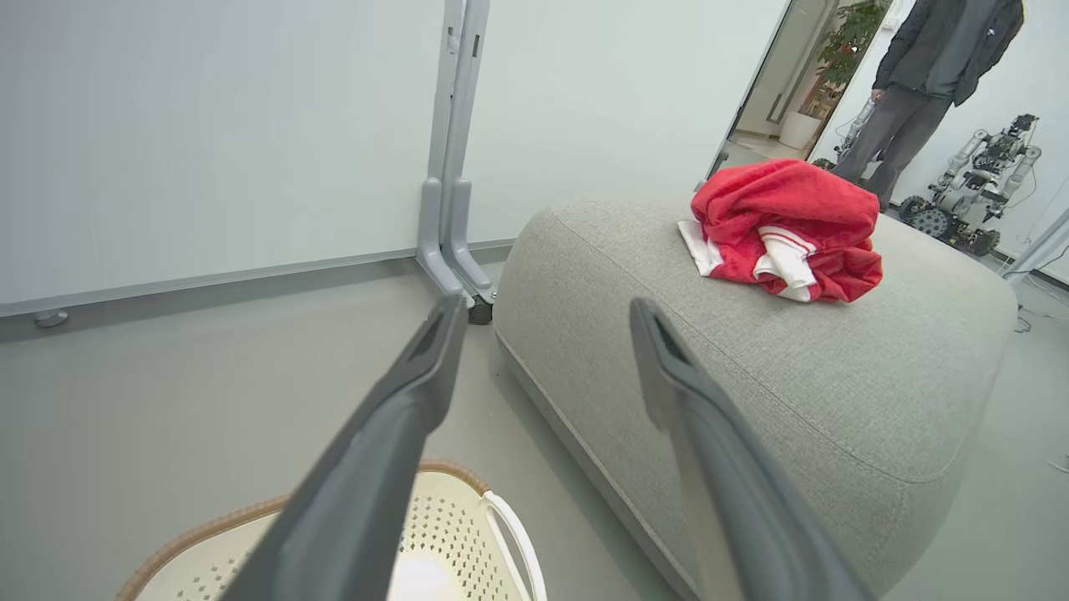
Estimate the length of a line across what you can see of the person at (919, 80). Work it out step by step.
True size ~ 43.9 cm
Edges: (885, 54), (952, 106)
Size in pixels = sqrt((952 - 885)**2 + (106 - 54)**2) = 85 px
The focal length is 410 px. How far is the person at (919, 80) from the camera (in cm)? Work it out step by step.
Depth = focal length * true size / size in pixels = 410 * 43.9 / 85 = 211.8 cm
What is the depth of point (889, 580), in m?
0.320
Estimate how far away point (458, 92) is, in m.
0.737
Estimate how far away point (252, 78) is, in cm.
54.7
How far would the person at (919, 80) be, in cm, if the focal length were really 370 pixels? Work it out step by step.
Depth = focal length * true size / size in pixels = 370 * 43.9 / 85 = 191.1 cm
